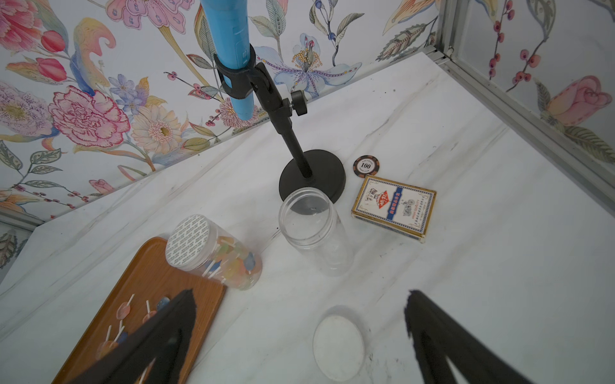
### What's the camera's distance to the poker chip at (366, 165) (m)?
The poker chip at (366, 165) is at a depth of 0.335 m.

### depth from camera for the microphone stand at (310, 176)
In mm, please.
The microphone stand at (310, 176) has a depth from the camera of 338 mm.

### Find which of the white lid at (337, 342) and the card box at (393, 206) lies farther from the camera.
Between the white lid at (337, 342) and the card box at (393, 206), the one lying at greater depth is the card box.

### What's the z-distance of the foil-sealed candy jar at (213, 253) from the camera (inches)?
The foil-sealed candy jar at (213, 253) appears at a camera distance of 8.9 in.

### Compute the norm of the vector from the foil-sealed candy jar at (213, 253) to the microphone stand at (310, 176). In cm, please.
Measured point to point, the foil-sealed candy jar at (213, 253) and the microphone stand at (310, 176) are 17.5 cm apart.

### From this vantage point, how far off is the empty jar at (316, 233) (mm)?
In camera coordinates, the empty jar at (316, 233) has a depth of 183 mm.

